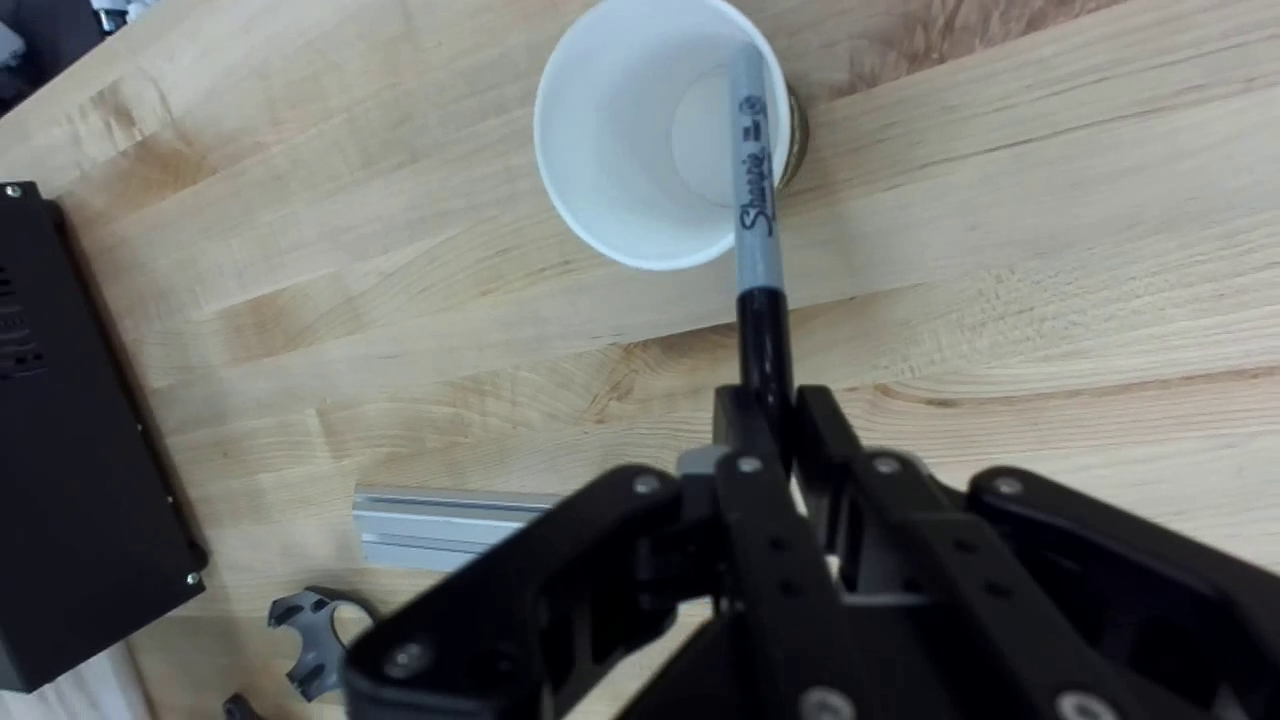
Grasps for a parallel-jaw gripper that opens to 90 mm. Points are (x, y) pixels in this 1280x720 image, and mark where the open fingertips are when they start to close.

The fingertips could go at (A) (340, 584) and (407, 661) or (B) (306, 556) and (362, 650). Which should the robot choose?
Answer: B

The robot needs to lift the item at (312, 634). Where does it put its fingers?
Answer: [[301, 567], [353, 642]]

